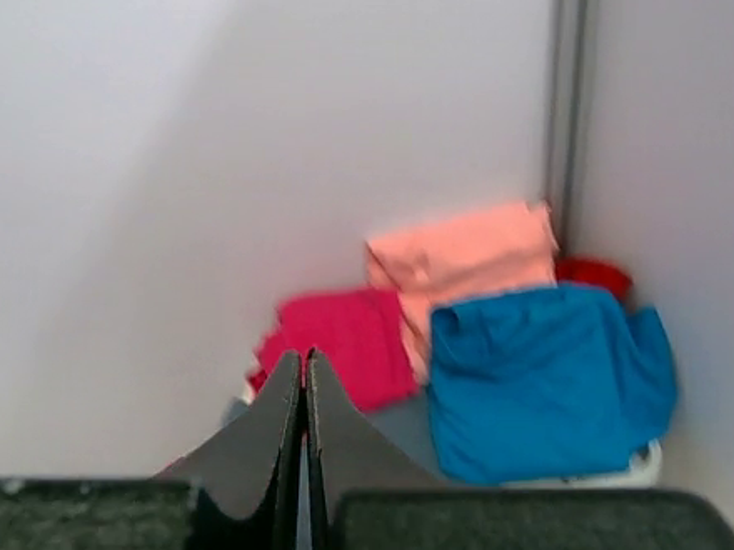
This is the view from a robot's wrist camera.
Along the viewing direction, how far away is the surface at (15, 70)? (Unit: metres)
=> Roughly 0.549 metres.
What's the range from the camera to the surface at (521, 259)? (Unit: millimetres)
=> Roughly 694 millimetres.
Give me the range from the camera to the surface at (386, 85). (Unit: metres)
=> Roughly 0.632 metres.
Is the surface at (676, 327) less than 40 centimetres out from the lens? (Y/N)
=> N.
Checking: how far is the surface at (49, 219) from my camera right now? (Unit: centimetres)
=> Roughly 61.6 centimetres.
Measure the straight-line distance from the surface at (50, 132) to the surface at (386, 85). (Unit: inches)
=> Roughly 12.5 inches.
